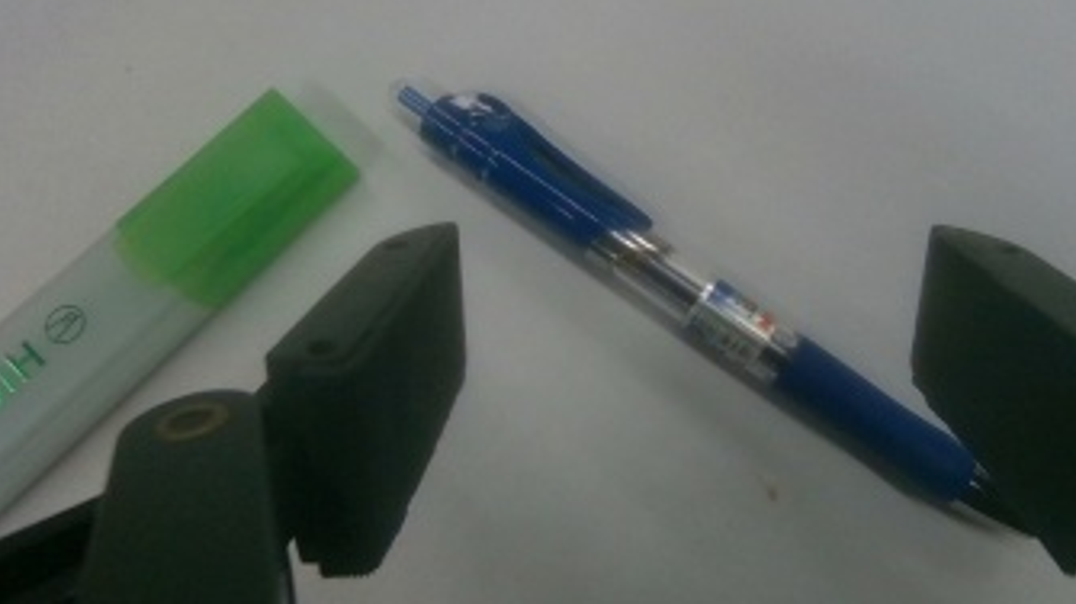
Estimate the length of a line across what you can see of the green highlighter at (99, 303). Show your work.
True size ≈ 2.5 cm
Endpoints: (65, 267), (154, 363)
Size in the image = sqrt((154 - 65)^2 + (363 - 267)^2) = 131 px
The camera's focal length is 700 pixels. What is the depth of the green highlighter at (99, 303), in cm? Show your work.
Depth = focal length * true size / size in the image = 700 * 2.5 / 131 = 13.4 cm
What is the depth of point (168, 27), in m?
0.155
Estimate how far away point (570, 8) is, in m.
0.157
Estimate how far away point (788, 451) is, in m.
0.134
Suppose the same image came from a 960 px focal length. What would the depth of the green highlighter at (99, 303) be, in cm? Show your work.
Depth = focal length * true size / size in the image = 960 * 2.5 / 131 = 18.3 cm
